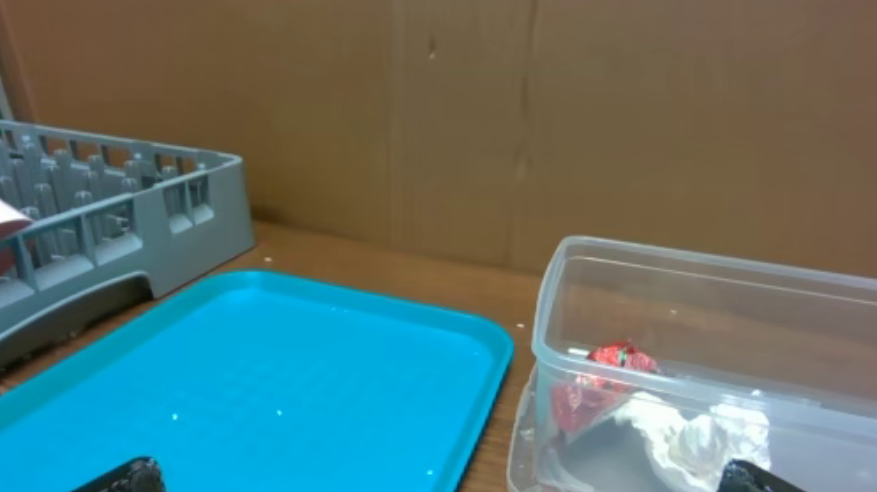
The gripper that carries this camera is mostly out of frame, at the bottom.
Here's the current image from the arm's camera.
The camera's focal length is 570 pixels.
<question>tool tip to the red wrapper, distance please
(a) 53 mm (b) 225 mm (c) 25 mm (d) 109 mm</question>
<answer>(b)</answer>
